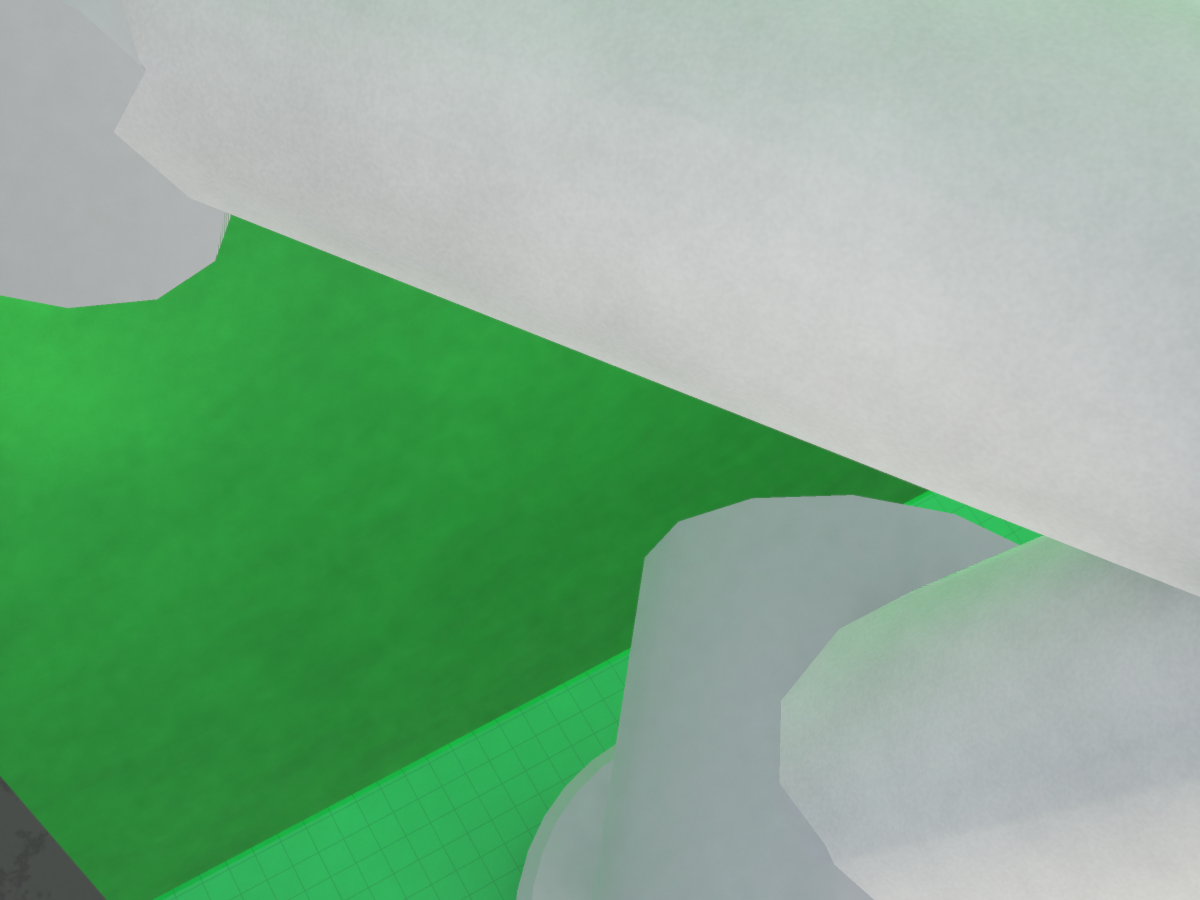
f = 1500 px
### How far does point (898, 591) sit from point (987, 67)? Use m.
0.135 metres

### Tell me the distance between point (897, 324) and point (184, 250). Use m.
0.138 metres

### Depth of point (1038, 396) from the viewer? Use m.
0.173 metres

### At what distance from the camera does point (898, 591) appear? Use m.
0.288 metres

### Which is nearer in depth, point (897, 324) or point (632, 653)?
point (897, 324)

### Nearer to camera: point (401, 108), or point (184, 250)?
point (401, 108)

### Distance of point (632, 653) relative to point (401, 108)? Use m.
0.153 metres

